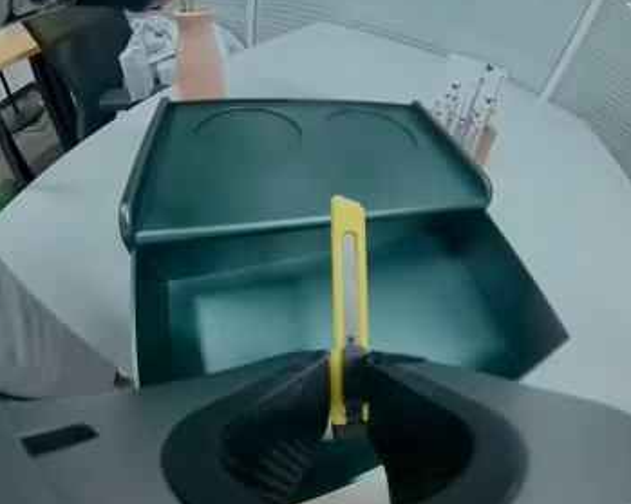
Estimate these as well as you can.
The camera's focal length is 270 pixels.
Tell me the distance from the viewpoint to the open dark green box seen at column 440, row 286.
0.21 metres
Going by depth from the camera, is the yellow utility knife seen at column 348, row 293 the nearer one relative to pixel column 105, row 109?
yes
Could you estimate how far pixel column 362, row 9 is from the camera?
0.68 metres
what is distance between the yellow utility knife seen at column 348, row 293 and the open dark green box seen at column 440, row 286
0.13 metres
Which is the more faraway one, pixel column 346, row 233 or pixel column 465, row 140?
pixel column 465, row 140
Distance from camera to pixel column 339, row 262: does it exceed 0.2 metres?
no
I want to know how far pixel column 469, row 277 is from the camera.
0.22 metres
Depth of pixel column 293, row 340 from the viewer?
0.18 metres
